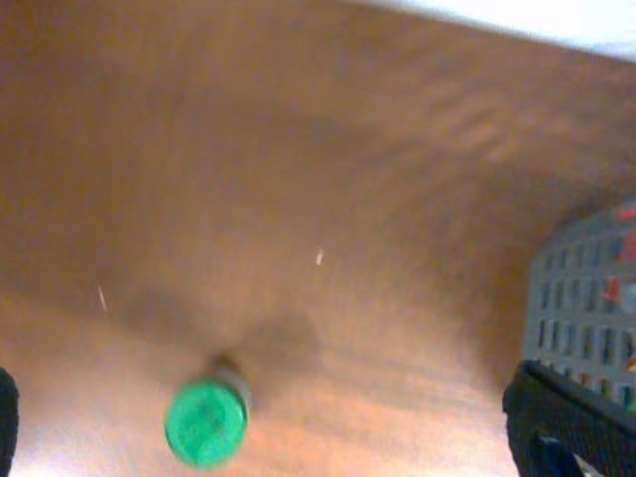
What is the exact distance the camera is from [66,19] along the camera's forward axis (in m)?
0.46

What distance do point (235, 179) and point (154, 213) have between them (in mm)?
93

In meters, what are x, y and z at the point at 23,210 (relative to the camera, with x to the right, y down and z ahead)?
(-0.314, -0.030, 0.433)

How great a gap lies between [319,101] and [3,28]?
0.37 metres

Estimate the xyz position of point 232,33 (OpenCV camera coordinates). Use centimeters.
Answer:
(-9.6, -22.9, 47.4)

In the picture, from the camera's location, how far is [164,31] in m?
0.47

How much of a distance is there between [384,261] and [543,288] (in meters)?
0.15

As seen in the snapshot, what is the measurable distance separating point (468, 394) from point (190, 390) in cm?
27.6

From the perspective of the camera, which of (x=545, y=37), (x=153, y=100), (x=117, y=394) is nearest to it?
(x=117, y=394)

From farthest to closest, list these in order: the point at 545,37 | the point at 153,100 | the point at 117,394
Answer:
the point at 545,37 > the point at 153,100 > the point at 117,394

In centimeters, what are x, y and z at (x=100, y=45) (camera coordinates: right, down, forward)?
(-24.4, -21.6, 46.2)

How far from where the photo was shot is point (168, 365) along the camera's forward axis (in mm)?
424

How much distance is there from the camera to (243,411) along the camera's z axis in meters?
0.35

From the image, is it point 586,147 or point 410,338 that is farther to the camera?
point 586,147

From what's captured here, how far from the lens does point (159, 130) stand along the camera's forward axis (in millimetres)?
454

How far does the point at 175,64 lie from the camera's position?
1.525ft

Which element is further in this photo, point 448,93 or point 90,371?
point 448,93

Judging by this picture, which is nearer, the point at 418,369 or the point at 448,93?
the point at 418,369

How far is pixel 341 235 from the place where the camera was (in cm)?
45.4

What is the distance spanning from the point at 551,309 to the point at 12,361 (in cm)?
52.6

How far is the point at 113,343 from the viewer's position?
42.2 centimetres

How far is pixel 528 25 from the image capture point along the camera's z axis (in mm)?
487

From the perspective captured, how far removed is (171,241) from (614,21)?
50.9cm
